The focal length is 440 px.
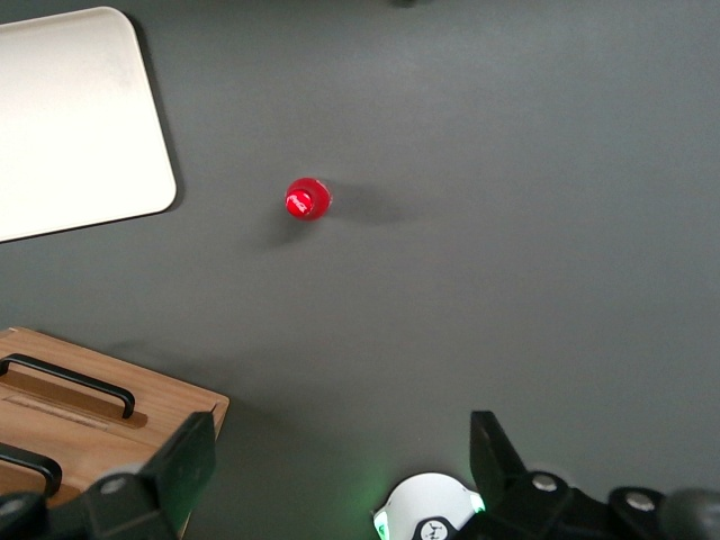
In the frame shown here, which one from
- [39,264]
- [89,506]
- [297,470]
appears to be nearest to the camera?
[89,506]

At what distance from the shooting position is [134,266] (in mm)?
640

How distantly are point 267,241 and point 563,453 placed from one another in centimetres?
60.5

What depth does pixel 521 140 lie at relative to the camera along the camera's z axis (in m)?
0.622

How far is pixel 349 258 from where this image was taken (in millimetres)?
649

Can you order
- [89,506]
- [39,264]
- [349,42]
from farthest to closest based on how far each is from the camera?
[39,264] → [349,42] → [89,506]

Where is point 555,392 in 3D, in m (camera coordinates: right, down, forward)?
(0.311, 0.200, 0.707)

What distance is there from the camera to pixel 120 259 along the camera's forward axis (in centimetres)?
63.7

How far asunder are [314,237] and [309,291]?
83 mm

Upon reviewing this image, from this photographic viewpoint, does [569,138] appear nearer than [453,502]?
Yes

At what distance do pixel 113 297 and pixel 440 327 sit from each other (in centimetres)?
50.1

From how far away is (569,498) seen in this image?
0.090 m

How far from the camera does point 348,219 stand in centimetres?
63.7

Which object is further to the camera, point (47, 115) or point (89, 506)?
point (47, 115)

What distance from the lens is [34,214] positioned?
617 mm

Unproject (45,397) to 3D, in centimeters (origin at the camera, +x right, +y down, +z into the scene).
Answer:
(-39.4, 15.7, 52.8)

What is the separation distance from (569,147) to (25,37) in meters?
0.761

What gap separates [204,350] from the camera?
672 mm

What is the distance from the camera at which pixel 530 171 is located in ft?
2.073

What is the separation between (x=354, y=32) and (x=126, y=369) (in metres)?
0.590

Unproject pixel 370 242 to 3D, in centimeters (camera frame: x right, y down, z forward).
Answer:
(0.8, -4.2, 64.5)

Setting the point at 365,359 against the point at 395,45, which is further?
the point at 365,359

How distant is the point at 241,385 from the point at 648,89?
749 millimetres
